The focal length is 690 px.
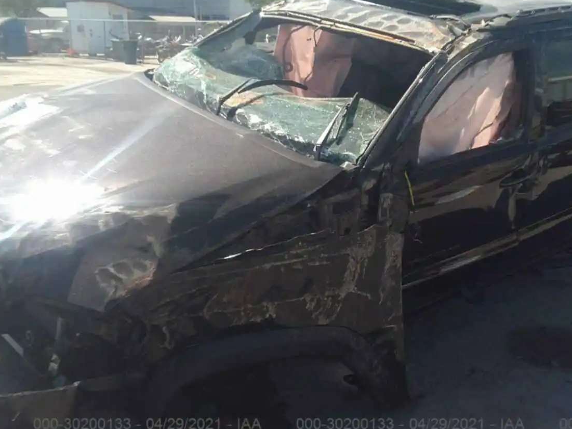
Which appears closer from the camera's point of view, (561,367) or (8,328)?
(8,328)

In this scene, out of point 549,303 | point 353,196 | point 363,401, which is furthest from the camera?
point 549,303

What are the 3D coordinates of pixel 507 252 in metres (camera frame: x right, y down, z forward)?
(1.27, 0.22, 3.92)

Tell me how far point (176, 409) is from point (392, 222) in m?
1.17

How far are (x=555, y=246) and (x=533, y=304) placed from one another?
23.7 inches

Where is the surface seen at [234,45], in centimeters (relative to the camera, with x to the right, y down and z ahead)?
(-33, -106, 437)

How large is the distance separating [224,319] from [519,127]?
205 cm

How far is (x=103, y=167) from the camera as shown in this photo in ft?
9.93

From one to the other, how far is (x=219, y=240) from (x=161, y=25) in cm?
3225

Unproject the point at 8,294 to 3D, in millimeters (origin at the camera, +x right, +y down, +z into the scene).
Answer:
(-987, 284, 2439)

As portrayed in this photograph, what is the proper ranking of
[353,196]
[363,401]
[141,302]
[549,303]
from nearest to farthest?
[141,302] < [353,196] < [363,401] < [549,303]

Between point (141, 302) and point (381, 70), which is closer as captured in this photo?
point (141, 302)

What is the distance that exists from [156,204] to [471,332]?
2448 mm

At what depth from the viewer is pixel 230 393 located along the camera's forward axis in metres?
2.91

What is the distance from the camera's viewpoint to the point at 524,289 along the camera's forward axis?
493 centimetres

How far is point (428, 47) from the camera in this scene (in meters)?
3.37

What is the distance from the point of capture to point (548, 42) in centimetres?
380

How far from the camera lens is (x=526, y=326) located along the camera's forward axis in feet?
14.4

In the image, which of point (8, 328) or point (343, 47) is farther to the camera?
point (343, 47)

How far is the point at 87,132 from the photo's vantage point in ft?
11.4

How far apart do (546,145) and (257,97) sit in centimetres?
162

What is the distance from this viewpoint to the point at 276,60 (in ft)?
13.9

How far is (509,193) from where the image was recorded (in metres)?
3.66
